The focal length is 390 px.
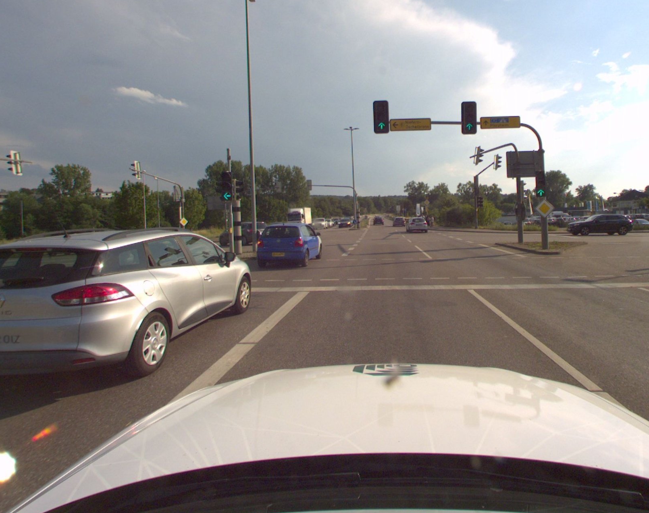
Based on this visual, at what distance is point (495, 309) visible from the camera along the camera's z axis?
621 centimetres

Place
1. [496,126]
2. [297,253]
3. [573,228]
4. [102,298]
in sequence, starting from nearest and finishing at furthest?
[102,298]
[297,253]
[496,126]
[573,228]

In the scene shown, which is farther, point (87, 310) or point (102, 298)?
point (102, 298)

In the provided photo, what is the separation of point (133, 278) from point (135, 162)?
31.2 m

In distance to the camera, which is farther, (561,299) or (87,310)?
(561,299)

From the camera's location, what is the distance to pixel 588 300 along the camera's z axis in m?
6.49

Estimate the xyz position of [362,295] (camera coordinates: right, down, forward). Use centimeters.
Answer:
(79, 75, 772)

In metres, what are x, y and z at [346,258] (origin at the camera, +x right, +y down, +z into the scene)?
(0.92, 0.07, 15.26)

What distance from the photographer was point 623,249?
15808 mm

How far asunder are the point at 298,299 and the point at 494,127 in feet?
41.0

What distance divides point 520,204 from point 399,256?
28.5 ft

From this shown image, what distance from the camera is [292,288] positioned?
9.06 metres

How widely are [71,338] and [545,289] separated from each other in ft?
25.4

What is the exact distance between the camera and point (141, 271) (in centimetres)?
438

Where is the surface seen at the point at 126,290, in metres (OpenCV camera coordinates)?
(-1.83, 0.30, 4.06)

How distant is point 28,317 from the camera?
3.38 metres

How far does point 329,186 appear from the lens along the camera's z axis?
4933 cm

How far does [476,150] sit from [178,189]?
89.3 feet

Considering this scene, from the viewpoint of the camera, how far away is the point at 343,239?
28.5 metres

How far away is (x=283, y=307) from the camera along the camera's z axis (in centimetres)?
714

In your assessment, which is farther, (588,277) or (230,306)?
(588,277)

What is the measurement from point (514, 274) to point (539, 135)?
8.83 m

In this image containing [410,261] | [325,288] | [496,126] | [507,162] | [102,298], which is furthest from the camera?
[507,162]
